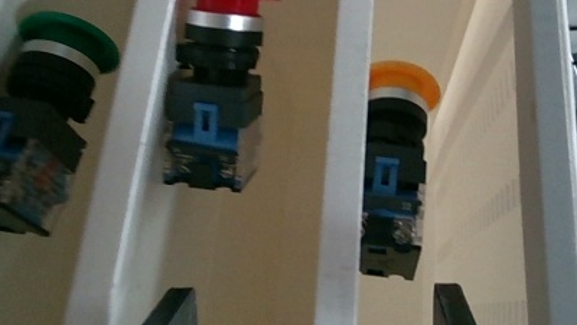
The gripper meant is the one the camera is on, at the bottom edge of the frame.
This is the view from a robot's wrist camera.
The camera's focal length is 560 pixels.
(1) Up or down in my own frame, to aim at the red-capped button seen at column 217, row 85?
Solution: Up.
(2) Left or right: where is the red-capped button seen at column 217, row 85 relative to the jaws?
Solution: Left.
